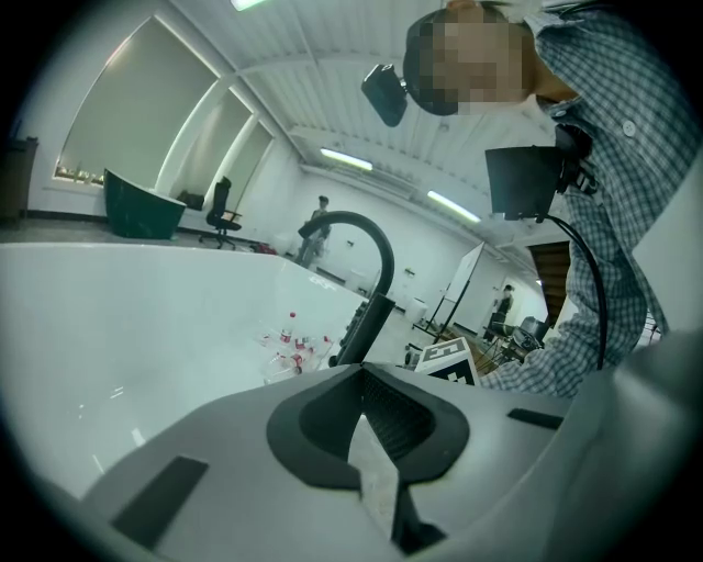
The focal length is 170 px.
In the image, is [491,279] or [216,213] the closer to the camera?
[216,213]

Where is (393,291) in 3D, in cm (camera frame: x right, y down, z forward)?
(112.8, 33.7, 485.2)

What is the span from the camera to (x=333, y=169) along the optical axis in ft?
14.253

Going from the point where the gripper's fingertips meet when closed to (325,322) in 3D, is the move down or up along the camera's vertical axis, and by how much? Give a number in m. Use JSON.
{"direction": "down", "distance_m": 0.247}

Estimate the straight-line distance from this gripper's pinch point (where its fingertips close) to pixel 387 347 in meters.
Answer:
2.510

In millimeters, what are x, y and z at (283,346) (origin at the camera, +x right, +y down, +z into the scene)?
(-467, 432, 989)

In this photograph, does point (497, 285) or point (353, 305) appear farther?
point (497, 285)

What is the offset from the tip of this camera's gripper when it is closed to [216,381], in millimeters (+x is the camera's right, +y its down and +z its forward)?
(-664, 427, 465)

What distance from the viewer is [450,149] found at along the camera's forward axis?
84.01 inches

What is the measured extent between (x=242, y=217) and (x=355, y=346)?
15.695 feet

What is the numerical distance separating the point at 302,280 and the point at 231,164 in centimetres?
365.6

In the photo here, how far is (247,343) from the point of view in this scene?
87.5 centimetres

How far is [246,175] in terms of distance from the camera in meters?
3.221

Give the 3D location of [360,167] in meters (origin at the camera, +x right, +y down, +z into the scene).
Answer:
(0.136, -3.081, 4.016)

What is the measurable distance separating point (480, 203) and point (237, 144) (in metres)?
5.273

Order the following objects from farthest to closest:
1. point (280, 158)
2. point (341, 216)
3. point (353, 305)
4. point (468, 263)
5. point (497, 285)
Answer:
point (497, 285)
point (280, 158)
point (468, 263)
point (353, 305)
point (341, 216)

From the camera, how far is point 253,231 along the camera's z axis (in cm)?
414.7

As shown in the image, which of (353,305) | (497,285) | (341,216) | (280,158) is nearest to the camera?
(341,216)

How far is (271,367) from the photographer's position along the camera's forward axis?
80.4 cm

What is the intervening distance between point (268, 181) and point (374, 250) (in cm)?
356.5

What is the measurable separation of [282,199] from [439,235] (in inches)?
192.24

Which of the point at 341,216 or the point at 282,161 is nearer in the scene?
the point at 341,216

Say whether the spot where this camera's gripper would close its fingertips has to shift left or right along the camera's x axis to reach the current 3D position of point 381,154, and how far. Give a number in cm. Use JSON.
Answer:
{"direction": "right", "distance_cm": 52.1}

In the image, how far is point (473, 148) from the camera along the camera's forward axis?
1.832 meters

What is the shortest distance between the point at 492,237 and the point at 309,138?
5.513 metres

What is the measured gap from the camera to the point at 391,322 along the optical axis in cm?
354.3

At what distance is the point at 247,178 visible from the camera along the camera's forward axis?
3308 millimetres
